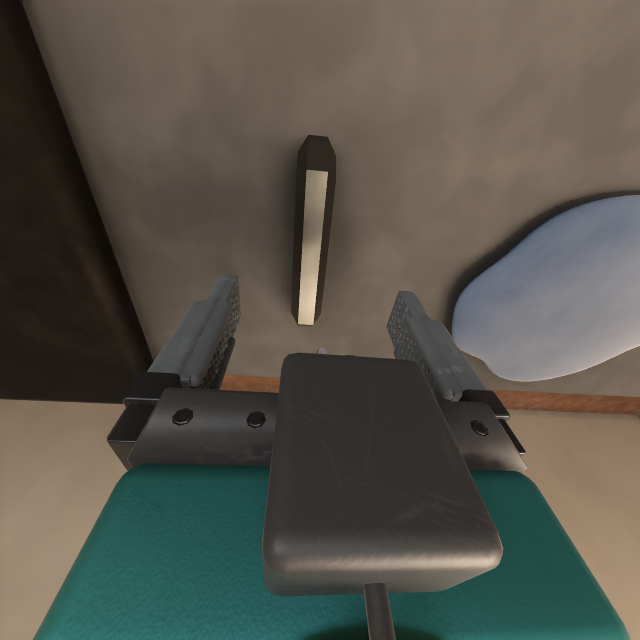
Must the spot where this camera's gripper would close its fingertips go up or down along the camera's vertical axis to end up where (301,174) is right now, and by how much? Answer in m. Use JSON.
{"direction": "up", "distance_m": 0.073}

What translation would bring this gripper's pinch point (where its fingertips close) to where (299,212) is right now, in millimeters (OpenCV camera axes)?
(-12, -56, 3)

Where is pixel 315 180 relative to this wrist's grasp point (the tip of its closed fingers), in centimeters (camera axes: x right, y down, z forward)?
(-0.1, -6.9, -1.0)

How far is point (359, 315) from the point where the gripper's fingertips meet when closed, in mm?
95

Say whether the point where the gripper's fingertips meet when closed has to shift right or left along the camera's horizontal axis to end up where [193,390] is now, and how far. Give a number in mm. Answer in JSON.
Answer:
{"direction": "left", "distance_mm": 33}

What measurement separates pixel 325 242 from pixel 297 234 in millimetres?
19

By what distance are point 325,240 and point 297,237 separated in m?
0.019

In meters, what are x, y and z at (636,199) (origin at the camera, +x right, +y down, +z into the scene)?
(0.220, -0.084, 0.180)

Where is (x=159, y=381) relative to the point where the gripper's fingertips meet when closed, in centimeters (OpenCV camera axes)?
(-4.9, 3.0, -7.7)

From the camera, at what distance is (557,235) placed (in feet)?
0.627

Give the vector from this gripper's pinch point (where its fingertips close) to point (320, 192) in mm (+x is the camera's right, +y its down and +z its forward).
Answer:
(1, -64, -7)

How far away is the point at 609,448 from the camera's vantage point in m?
1.484

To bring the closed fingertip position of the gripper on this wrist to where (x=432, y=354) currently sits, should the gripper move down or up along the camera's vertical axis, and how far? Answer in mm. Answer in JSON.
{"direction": "down", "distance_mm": 25}

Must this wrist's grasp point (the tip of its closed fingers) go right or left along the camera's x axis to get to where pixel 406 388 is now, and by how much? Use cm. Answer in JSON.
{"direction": "right", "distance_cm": 1.8}

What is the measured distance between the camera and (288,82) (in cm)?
14.5

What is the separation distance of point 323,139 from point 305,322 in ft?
0.399

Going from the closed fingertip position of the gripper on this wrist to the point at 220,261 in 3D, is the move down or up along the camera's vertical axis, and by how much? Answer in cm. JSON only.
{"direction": "up", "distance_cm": 3.6}

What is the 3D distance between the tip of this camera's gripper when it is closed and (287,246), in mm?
69

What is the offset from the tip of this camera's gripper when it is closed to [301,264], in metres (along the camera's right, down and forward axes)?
(-0.011, -0.027, 0.018)

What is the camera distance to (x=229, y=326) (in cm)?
13.3
